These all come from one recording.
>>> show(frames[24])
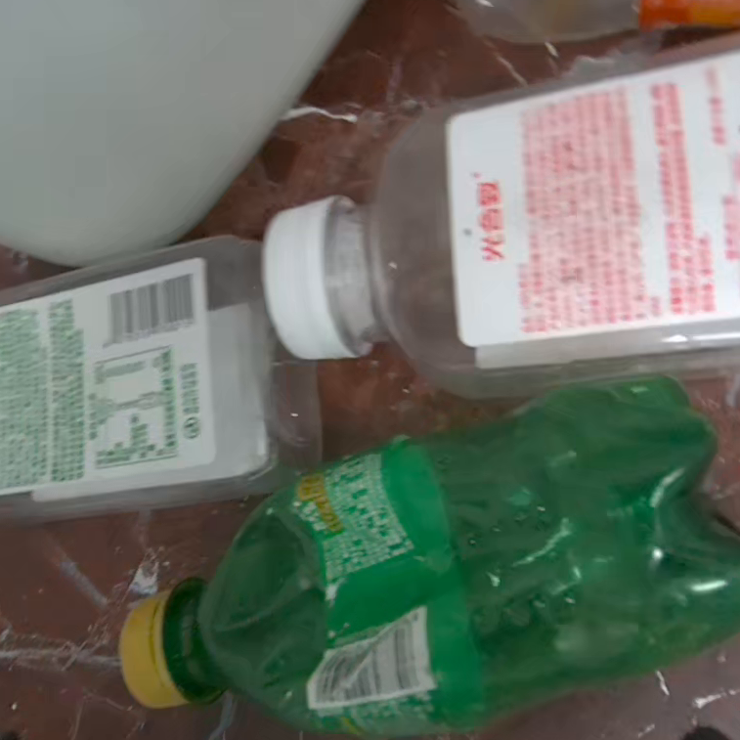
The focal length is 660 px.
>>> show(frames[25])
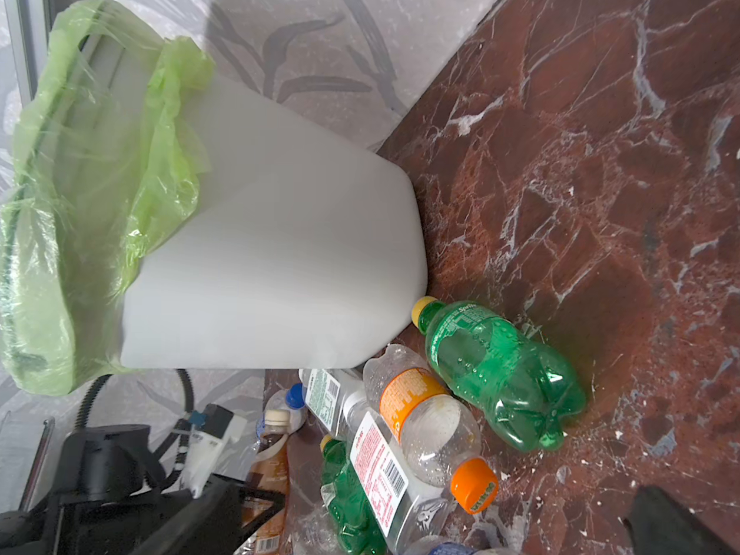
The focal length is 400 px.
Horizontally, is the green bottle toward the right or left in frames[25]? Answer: right
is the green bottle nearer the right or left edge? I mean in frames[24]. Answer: right
